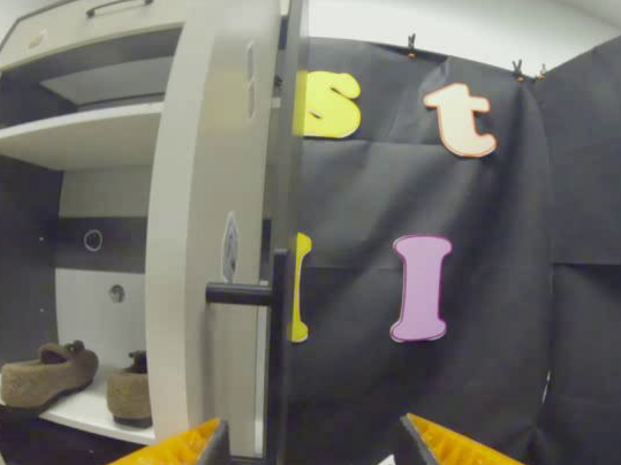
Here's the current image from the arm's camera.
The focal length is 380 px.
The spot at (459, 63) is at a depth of 89.3 centimetres.
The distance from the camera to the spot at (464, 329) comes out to 78.8 centimetres.
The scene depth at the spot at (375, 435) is 76.2 centimetres.
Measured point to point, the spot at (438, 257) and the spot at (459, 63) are 63.8 centimetres apart.
